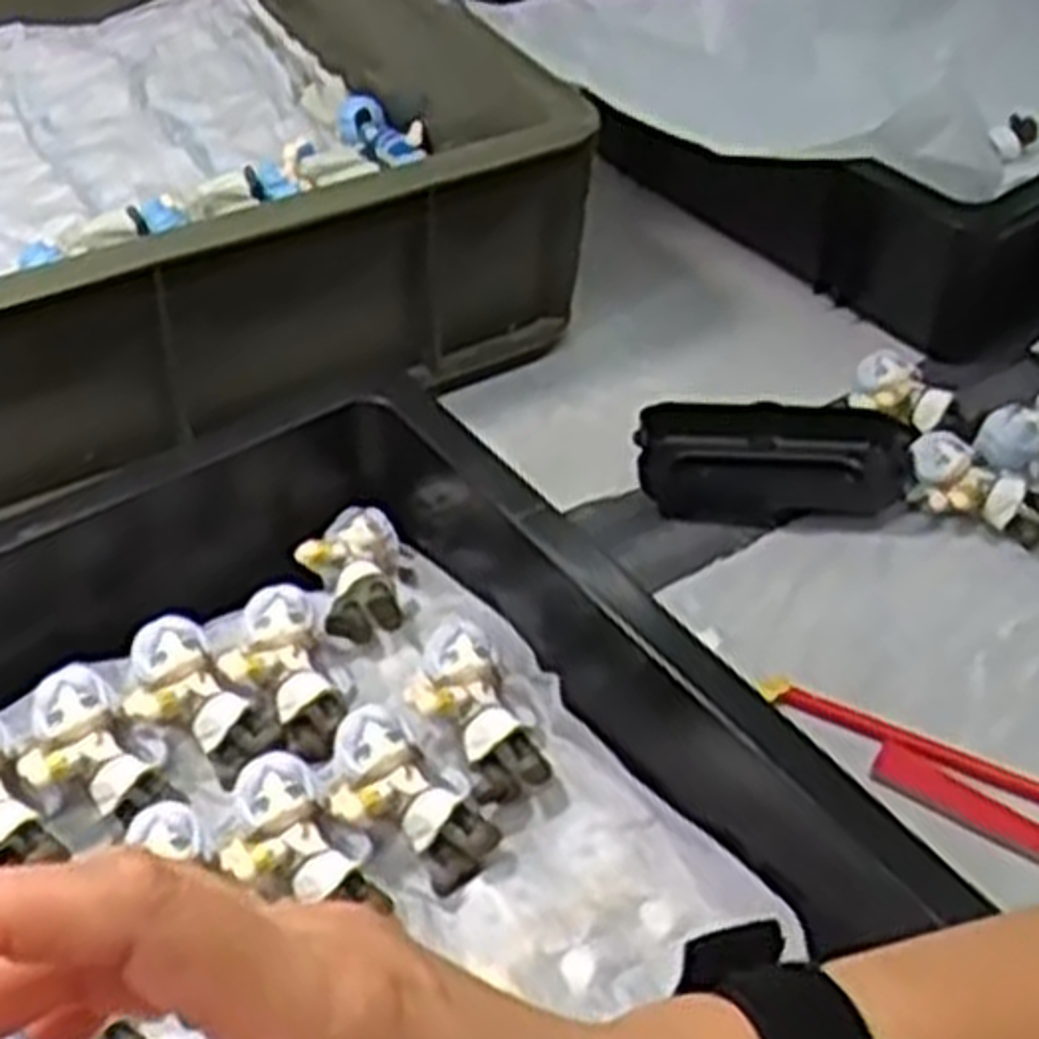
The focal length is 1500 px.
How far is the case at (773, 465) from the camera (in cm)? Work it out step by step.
Opposite edges: (636, 465), (912, 465)
Real span ≈ 11.9 cm
Span in pixels = 912 - 636 = 276 px
Distance from the camera = focal length × real span / span in pixels = 1500 × 11.9 / 276 = 64.7 cm
